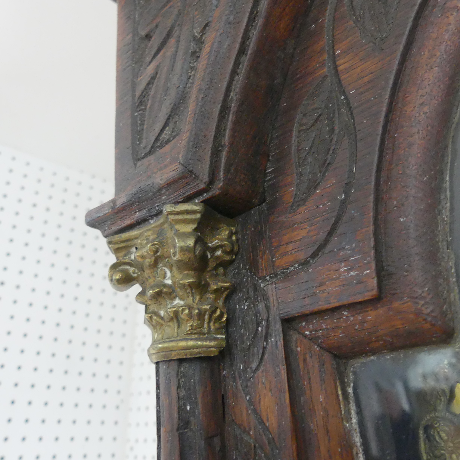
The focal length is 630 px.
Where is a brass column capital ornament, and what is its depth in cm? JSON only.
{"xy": [179, 278], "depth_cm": 20.5}
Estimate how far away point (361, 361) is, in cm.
19.8
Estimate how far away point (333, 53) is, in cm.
21.5
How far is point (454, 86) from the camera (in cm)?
19.3
